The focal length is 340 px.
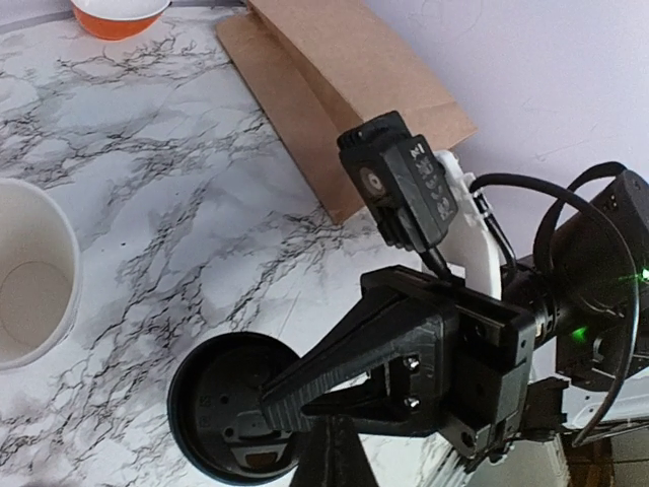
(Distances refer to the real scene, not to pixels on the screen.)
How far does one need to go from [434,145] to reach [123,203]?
31.9 cm

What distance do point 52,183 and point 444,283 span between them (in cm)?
30.7

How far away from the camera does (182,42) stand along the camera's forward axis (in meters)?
0.342

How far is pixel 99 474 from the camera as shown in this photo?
181 mm

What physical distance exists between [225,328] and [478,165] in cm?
49.0

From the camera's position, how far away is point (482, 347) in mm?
127

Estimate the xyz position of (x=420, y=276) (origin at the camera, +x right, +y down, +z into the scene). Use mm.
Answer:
(43, 13, 162)

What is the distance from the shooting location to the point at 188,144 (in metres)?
0.314

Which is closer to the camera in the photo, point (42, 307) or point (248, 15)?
point (42, 307)

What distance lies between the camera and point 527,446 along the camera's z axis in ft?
1.749

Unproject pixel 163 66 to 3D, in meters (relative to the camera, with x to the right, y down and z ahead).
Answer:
(-0.189, -0.208, 0.318)

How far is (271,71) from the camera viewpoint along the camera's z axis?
36.5 centimetres

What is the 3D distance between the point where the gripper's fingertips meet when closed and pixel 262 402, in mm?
43

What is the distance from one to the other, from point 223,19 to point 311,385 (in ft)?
1.587

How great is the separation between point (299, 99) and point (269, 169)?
0.089 m

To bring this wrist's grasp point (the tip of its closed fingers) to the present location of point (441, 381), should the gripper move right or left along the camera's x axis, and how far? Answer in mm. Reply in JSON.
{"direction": "right", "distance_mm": 45}

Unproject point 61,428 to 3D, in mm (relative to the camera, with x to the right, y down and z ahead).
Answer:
(-201, 133, 177)

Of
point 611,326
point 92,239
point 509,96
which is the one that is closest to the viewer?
point 611,326

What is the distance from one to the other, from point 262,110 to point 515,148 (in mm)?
405

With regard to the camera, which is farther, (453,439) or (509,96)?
(509,96)

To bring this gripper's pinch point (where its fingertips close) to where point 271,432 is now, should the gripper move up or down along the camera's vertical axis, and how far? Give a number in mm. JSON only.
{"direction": "down", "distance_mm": 44}

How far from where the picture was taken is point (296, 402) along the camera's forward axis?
0.123 meters

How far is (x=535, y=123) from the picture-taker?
1.495ft

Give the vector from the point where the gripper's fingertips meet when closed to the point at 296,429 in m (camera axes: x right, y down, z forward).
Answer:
(-0.015, 0.019, 0.033)

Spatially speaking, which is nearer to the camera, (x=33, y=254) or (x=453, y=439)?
(x=453, y=439)

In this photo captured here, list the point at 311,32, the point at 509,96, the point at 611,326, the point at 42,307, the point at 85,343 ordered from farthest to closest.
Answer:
the point at 509,96
the point at 311,32
the point at 85,343
the point at 42,307
the point at 611,326

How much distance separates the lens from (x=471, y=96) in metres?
0.511
